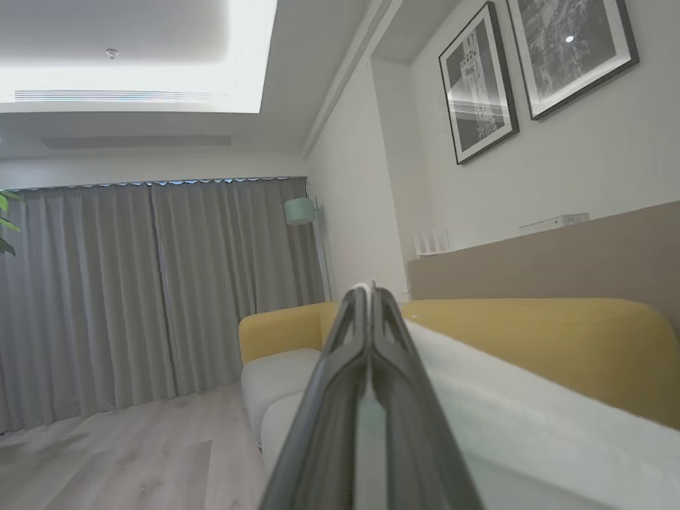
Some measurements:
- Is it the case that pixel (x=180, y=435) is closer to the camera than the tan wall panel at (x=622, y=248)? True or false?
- false
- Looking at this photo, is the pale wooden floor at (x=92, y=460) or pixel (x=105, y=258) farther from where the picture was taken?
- Pixel (x=105, y=258) is more distant.
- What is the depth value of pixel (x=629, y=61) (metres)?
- It's 0.984 m away.
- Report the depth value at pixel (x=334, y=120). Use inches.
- Approximately 112.8 in.
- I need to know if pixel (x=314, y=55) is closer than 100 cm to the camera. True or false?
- false
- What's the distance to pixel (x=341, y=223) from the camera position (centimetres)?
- Roughly 299.2 cm.
